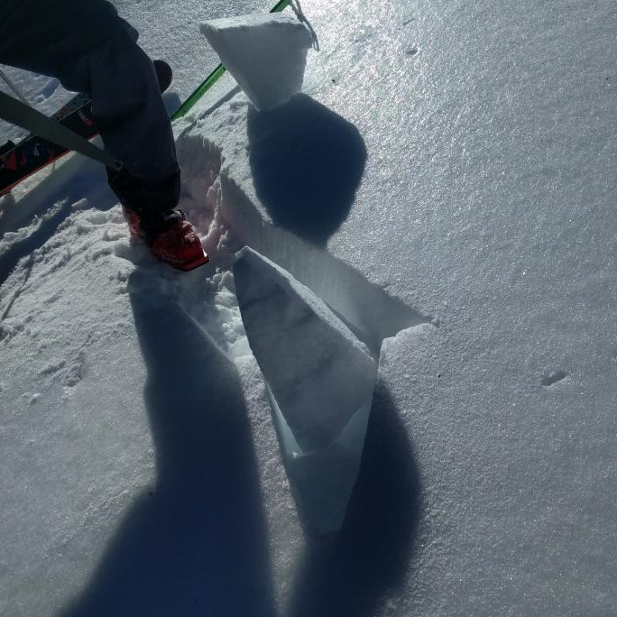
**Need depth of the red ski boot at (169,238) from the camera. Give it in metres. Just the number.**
2.73

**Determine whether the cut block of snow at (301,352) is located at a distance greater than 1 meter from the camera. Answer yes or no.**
yes

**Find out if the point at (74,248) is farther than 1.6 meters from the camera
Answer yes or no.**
yes

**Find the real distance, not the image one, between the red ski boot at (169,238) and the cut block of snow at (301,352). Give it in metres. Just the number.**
0.73

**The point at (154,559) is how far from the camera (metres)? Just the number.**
2.17

